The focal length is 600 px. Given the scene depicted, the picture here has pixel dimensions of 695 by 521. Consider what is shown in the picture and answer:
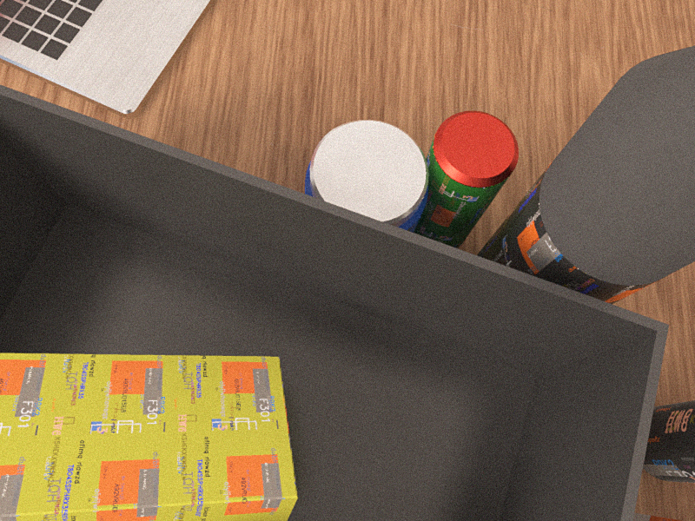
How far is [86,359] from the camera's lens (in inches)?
12.61

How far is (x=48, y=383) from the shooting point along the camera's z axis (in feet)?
1.000

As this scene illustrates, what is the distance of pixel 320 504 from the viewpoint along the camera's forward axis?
1.360 ft

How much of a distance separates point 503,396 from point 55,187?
0.368 meters

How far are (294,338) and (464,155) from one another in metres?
0.188

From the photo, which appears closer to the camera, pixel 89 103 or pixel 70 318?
pixel 70 318

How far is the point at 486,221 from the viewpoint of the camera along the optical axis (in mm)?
494

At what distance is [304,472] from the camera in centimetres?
42.1

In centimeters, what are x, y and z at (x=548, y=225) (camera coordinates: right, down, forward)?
(10.8, -1.9, 32.0)

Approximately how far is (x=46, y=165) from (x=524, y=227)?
31.3 cm

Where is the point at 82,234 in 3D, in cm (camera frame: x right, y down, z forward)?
(-20.8, -2.1, 46.7)

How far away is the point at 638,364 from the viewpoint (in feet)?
0.984

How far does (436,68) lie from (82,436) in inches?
16.37

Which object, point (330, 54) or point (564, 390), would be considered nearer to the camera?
point (564, 390)

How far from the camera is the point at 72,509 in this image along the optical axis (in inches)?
10.44

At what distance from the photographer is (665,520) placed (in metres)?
0.371

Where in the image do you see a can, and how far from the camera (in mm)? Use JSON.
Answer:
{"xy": [465, 174], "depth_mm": 356}

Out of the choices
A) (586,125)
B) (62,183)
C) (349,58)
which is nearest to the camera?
(586,125)
